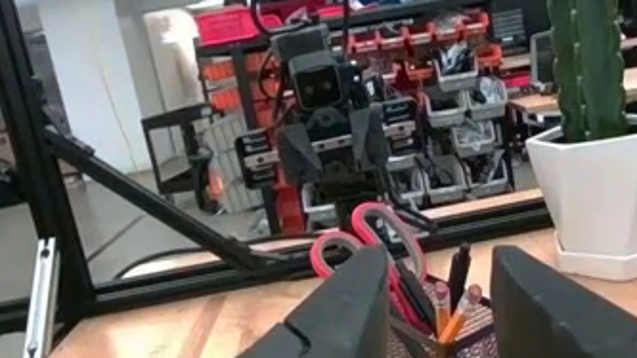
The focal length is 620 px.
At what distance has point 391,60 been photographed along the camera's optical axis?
7.739 ft

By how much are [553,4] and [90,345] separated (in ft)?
1.977

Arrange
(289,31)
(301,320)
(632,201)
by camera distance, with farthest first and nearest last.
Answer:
(289,31), (632,201), (301,320)

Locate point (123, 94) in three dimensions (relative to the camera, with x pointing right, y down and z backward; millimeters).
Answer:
(-1592, -699, -5265)

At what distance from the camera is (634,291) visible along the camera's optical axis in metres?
0.542

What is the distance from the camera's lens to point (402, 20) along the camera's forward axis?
7.615ft

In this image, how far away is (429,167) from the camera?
242.3 centimetres

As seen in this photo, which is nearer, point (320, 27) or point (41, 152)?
point (320, 27)

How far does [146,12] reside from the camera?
17.206 ft

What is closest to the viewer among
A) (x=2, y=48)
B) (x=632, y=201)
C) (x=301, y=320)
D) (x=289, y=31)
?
(x=301, y=320)

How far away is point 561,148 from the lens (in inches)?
22.09

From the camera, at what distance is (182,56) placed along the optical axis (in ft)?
17.306

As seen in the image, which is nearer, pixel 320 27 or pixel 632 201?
pixel 632 201

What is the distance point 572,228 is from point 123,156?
5101 mm

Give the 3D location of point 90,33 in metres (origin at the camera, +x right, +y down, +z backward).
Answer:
(-1.837, -1.189, -5.202)

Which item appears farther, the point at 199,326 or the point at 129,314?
the point at 129,314

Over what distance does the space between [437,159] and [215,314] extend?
1.801m

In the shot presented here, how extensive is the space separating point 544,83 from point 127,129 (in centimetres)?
372.1

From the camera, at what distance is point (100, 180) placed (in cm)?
75.7

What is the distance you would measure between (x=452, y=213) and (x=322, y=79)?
34.7 centimetres

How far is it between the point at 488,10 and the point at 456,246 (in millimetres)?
1758

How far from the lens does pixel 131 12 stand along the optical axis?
523.2 centimetres

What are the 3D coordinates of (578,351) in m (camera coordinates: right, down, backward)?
(0.029, 0.019, -0.066)
